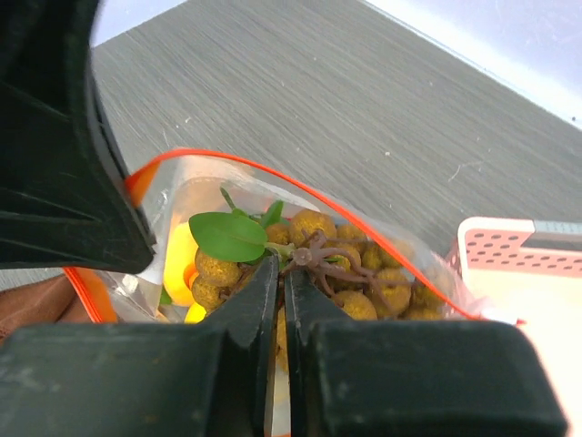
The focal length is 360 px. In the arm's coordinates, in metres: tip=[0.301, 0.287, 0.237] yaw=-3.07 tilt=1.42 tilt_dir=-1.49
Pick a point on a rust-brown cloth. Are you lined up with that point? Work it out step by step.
Rust-brown cloth: at (49, 300)
Where the gripper would land if lowered vertically: (280, 265)
Error right in the image ≈ -0.222 m
Error up in the image ≈ 0.045 m, ignoring height (the point only appears below the landing spot because of the viewpoint)
Image right, in the arm's axes = (cos(yaw), sin(yaw)) = (cos(-3.07), sin(-3.07)) = (-0.997, -0.072)
Image up, in the arm's axes = (-sin(yaw), cos(yaw)) = (0.072, -0.997)
Move = error right · image right + error up · image up = -0.222 · (-0.997, -0.072) + 0.045 · (0.072, -0.997) = (0.225, -0.029) m
New position = tip + move = (0.301, 0.287) + (0.225, -0.029) = (0.526, 0.258) m
Distance to move = √(0.225² + (-0.029)²) = 0.227 m
Lined up (within 0.02 m)? 0.227 ≥ 0.02, so no
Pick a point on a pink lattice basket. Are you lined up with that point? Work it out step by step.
Pink lattice basket: at (522, 264)
Where the gripper would land if lowered vertically: (280, 265)
Error right in the image ≈ 0.231 m
Error up in the image ≈ 0.083 m
Image right, in the arm's axes = (cos(yaw), sin(yaw)) = (cos(-3.07), sin(-3.07)) = (-0.997, -0.072)
Image up, in the arm's axes = (-sin(yaw), cos(yaw)) = (0.072, -0.997)
Move = error right · image right + error up · image up = 0.231 · (-0.997, -0.072) + 0.083 · (0.072, -0.997) = (-0.224, -0.099) m
New position = tip + move = (0.301, 0.287) + (-0.224, -0.099) = (0.077, 0.188) m
Distance to move = √((-0.224)² + (-0.099)²) = 0.245 m
Lined up (within 0.02 m)? 0.245 ≥ 0.02, so no
